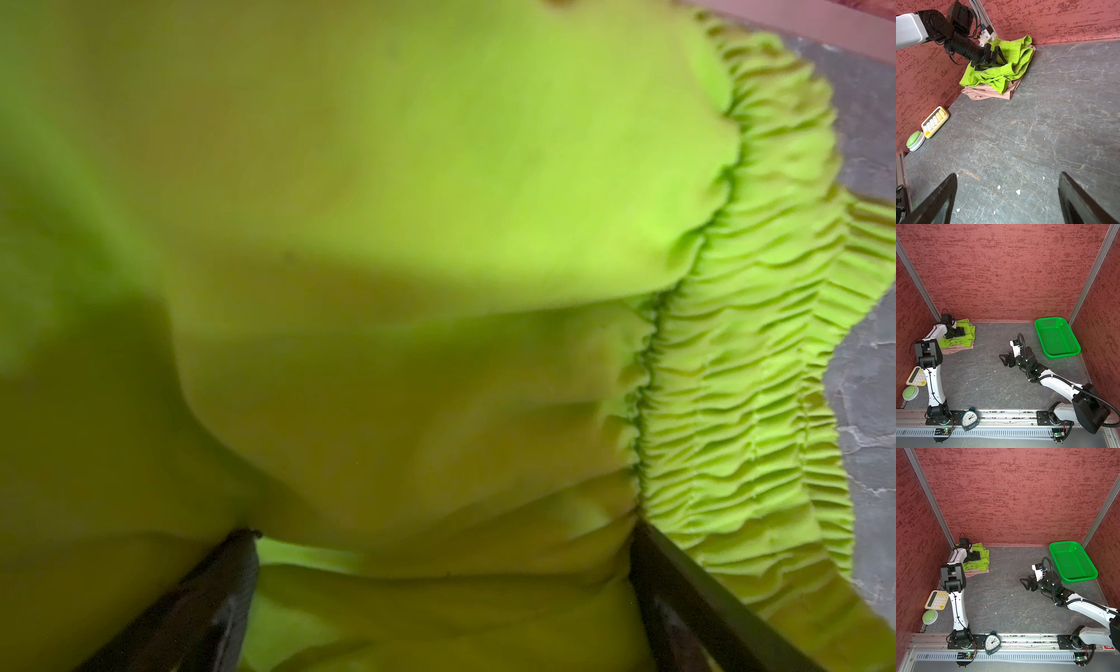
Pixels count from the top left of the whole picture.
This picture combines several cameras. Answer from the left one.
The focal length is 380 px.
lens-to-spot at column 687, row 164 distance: 66 millimeters
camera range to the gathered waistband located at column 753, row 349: 84 millimeters
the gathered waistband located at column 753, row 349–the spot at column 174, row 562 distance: 128 millimeters
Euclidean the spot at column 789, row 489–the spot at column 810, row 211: 62 millimeters
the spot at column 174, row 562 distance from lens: 74 millimeters
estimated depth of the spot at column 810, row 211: 73 millimeters
